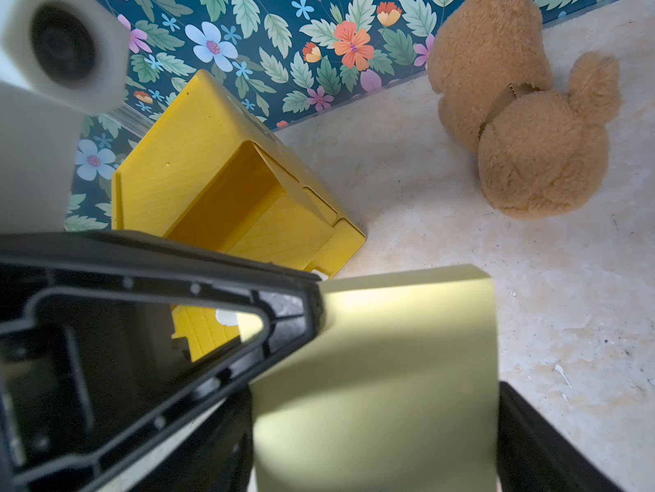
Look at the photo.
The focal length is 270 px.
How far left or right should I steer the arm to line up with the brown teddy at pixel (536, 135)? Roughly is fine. right by 6 inches
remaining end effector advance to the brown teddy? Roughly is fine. 8 inches
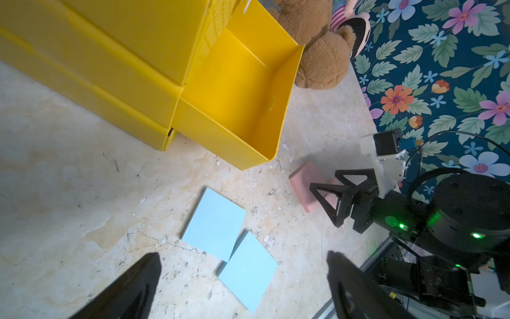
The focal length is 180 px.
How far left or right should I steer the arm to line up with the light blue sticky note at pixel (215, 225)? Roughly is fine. left by 2 inches
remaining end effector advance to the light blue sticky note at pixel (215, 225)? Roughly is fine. 5 inches
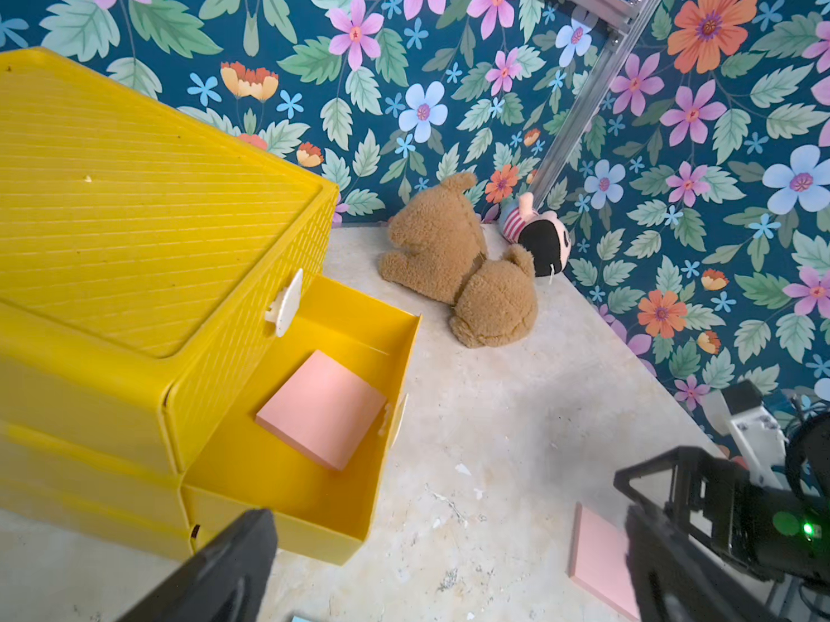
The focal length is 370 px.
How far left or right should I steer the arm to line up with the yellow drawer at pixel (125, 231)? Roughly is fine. left by 6 inches
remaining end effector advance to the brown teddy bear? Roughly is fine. 17 inches
